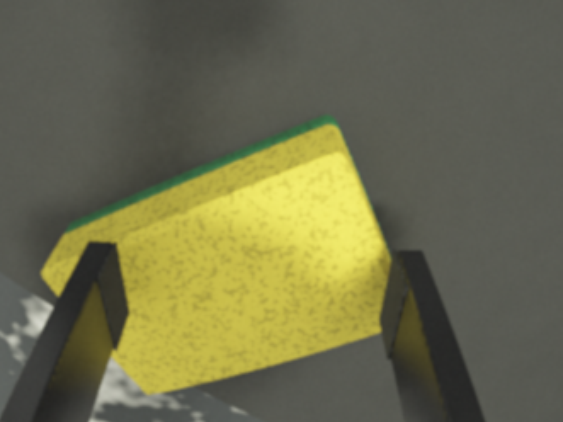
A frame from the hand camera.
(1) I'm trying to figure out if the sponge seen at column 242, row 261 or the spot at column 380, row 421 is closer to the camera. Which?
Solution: the sponge seen at column 242, row 261
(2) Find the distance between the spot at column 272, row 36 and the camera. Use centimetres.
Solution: about 11.8 centimetres
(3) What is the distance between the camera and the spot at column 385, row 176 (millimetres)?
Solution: about 139 millimetres
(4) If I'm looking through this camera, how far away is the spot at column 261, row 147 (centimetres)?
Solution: about 12.9 centimetres
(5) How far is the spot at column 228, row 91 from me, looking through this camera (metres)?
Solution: about 0.126 metres
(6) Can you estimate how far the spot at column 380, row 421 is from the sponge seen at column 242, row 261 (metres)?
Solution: about 0.127 metres
